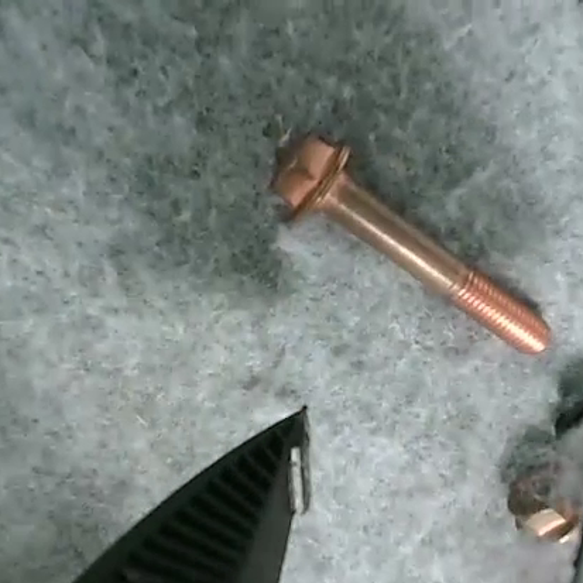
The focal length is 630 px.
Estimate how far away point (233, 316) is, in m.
0.146
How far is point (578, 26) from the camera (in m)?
0.146
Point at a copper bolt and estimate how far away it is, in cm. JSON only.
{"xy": [312, 182], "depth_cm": 13.4}
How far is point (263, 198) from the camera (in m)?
0.142
